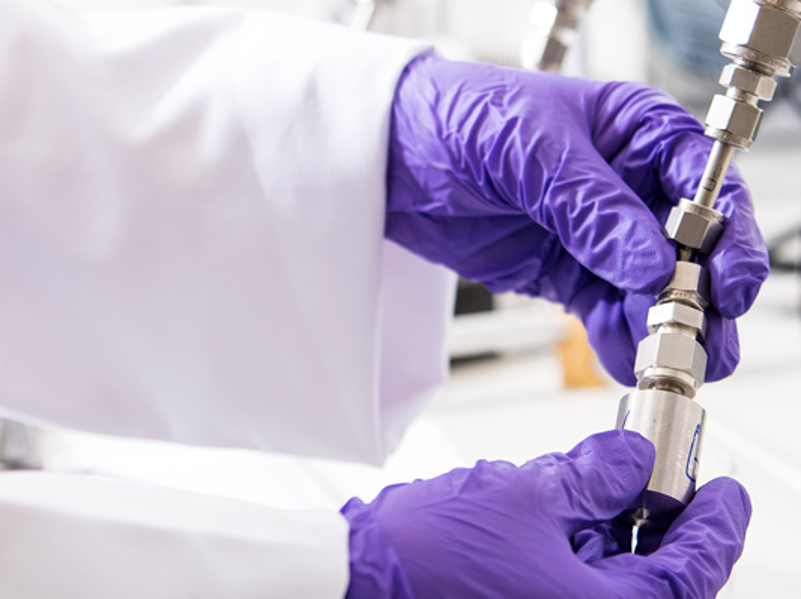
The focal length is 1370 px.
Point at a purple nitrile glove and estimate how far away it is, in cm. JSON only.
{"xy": [564, 198], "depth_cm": 53.7}
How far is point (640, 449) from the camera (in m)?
0.46
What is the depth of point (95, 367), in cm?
66.6
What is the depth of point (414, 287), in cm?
66.9
